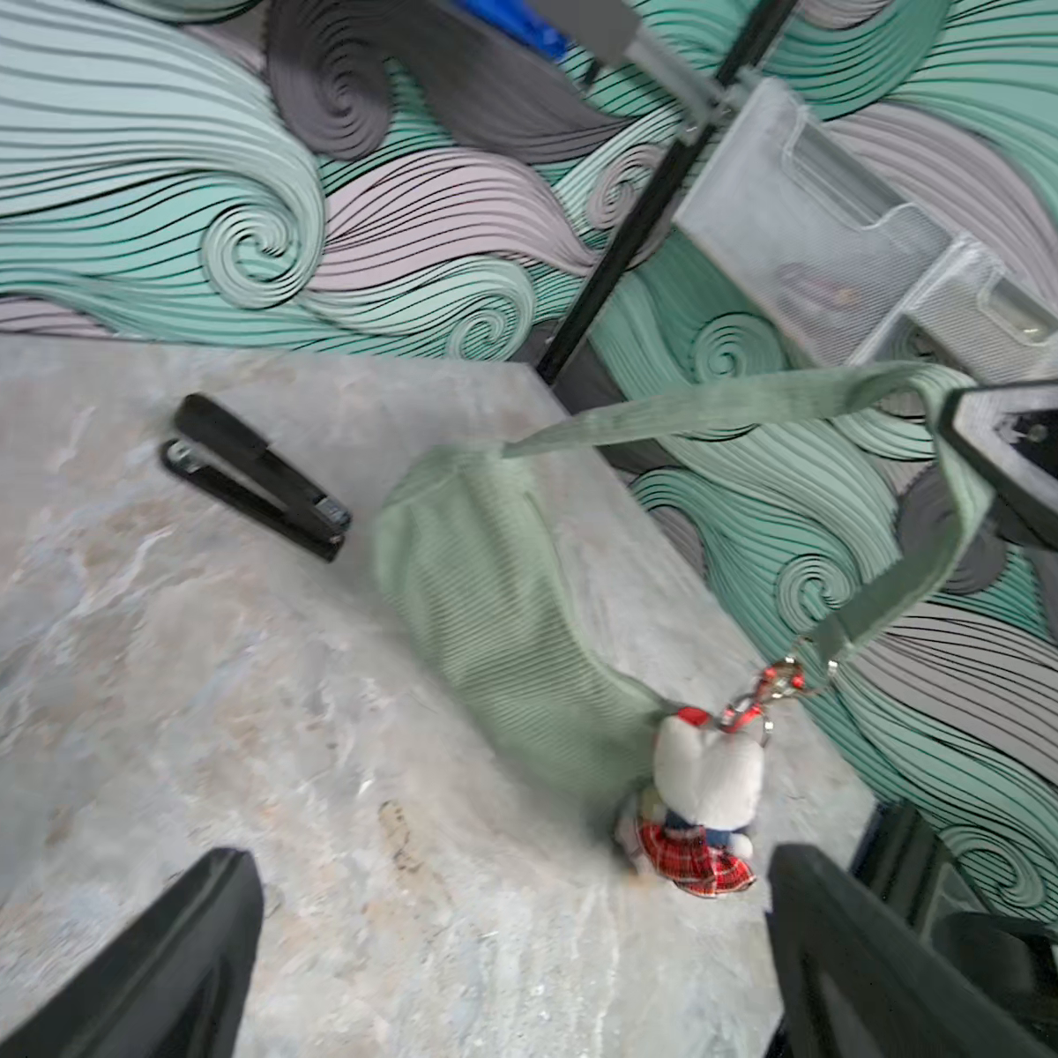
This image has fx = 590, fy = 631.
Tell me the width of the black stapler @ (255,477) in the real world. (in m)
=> about 0.056m
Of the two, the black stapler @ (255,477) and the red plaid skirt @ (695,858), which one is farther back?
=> the black stapler
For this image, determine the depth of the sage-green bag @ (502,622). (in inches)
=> about 16.2in
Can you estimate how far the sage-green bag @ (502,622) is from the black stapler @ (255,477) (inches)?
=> about 8.6in
